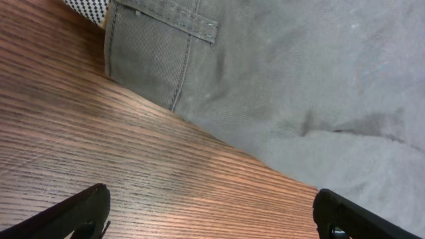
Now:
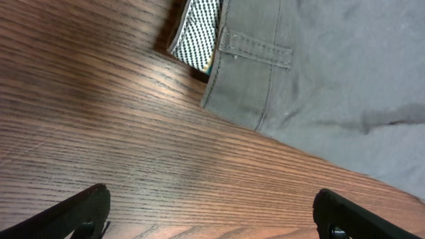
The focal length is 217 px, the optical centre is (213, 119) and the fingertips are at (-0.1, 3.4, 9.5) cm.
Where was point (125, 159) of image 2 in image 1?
[121, 174]
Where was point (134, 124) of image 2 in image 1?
[133, 140]
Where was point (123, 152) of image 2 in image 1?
[119, 166]
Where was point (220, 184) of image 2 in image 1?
[211, 201]
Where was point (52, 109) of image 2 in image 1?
[54, 122]
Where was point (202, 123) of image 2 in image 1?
[197, 142]
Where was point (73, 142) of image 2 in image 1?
[72, 155]
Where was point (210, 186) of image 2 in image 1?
[201, 202]
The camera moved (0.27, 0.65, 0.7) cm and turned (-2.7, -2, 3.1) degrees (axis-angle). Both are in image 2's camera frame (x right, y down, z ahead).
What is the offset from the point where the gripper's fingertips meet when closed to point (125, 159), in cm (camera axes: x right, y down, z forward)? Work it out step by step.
Match in image 1: (121, 174)
Lens distortion: small
Corrected for the turn = (121, 174) rotated by (2.7, 2, -3.1) degrees = (134, 167)
Shift in x = 134 - 125 = 9 px, too small to triangulate
Estimated depth ≈ 14.0 cm
Right of the camera = (x - centre x) * depth / focal length = (125 - 213) * 14.0 / 217 = -5.7 cm
Down from the camera = (y - centre y) * depth / focal length = (159 - 119) * 14.0 / 217 = 2.6 cm
Offset = (right, down, depth) - fingertips = (-5.7, 2.6, 14.0) - (-0.1, 3.4, 9.5) = (-5.6, -0.8, 4.5) cm
Between the fingers? no
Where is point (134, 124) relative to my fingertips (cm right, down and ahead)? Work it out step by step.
Match in image 1: (133, 140)
Lens distortion: small
Corrected for the turn = (133, 140) rotated by (2.7, 2, -3.1) degrees = (143, 134)
Shift in y = 134 - 124 = 10 px
Pixels from centre = 134 - 119 = 15 px
Depth = (focal length * move down - pixels from centre * move ahead) / shift = (217 * 0.65 - 15 * 0.7) / 10 = (141.05 - 10.5) / 10 = 130.55 / 10 = 13.1 cm
Right of the camera = (x - centre x) * depth / focal length = (134 - 213) * 13.1 / 217 = -4.8 cm
Down from the camera = (y - centre y) * depth / focal length = (124 - 119) * 13.1 / 217 = 0.3 cm
Offset = (right, down, depth) - fingertips = (-4.8, 0.3, 13.1) - (-0.1, 3.4, 9.5) = (-4.7, -3.1, 3.6) cm
Between the fingers? no
